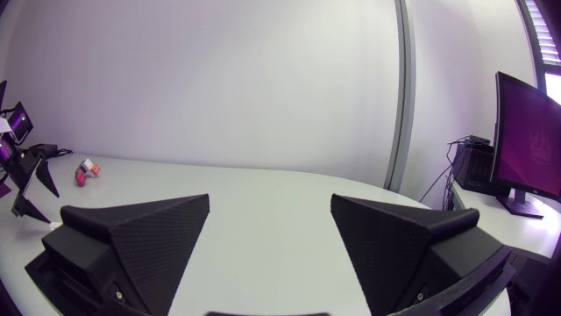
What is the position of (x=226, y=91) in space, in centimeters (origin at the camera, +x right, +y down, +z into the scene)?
(-17.8, -21.6, 73.5)

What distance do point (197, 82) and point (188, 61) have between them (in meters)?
0.103

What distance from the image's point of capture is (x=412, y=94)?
1.795 feet

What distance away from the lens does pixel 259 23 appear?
2.252 feet

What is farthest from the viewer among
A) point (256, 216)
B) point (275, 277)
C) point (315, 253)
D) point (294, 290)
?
point (256, 216)

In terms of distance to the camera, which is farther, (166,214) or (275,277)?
(275,277)

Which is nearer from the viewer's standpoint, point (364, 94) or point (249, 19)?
point (249, 19)

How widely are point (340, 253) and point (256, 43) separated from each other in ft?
2.431

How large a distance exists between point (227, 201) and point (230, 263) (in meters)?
0.229

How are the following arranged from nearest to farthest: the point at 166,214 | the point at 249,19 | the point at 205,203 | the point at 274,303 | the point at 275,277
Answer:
1. the point at 166,214
2. the point at 205,203
3. the point at 274,303
4. the point at 275,277
5. the point at 249,19

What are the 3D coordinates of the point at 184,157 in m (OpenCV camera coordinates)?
(-0.366, 0.040, 0.771)

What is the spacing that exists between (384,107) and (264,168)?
61.7 cm

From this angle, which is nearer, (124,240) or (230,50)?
(124,240)

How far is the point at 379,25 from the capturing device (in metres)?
0.728

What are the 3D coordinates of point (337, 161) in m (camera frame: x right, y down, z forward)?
(0.286, 0.062, 0.847)

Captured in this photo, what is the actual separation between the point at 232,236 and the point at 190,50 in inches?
27.30

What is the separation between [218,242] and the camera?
33.2cm

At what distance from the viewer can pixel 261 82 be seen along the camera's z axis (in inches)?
29.20

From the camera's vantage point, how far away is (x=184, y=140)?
2.482 ft

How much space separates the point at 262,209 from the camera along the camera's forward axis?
477 mm

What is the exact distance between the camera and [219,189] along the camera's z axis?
567 millimetres

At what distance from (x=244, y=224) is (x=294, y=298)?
0.701ft

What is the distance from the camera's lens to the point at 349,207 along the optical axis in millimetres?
89
